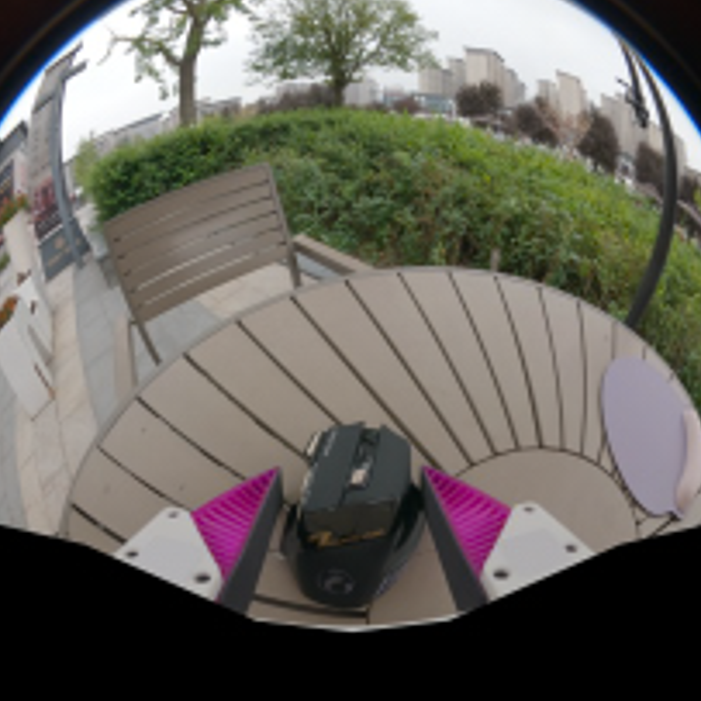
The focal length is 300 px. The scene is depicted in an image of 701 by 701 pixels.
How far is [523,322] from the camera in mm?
326

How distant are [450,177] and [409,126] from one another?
1278mm

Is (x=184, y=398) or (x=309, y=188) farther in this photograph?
(x=309, y=188)

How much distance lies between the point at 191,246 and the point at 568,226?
1490mm

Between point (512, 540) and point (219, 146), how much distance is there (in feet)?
11.49

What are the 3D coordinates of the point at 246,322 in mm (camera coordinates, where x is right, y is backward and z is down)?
(-119, -332, -32)

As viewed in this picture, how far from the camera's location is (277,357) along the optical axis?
292 mm

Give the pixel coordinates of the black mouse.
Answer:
[353, 492]

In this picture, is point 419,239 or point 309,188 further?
point 309,188

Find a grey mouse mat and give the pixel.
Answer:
(650, 423)

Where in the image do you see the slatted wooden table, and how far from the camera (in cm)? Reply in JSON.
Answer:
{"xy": [381, 353], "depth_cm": 29.3}

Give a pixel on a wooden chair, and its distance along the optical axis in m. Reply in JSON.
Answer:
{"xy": [202, 233], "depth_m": 0.665}

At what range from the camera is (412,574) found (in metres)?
0.15

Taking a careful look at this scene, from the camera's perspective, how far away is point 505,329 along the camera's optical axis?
0.32 metres

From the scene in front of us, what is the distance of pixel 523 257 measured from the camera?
1.30 metres

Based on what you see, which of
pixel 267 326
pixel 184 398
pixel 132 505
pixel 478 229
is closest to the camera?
pixel 132 505

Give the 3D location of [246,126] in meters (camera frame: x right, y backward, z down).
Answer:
(-1.149, -2.489, -2.498)

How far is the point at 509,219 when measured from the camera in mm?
1313

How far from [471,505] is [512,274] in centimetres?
157.8

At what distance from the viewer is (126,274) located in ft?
1.87

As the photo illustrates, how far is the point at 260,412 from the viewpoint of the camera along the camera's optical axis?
0.802 feet
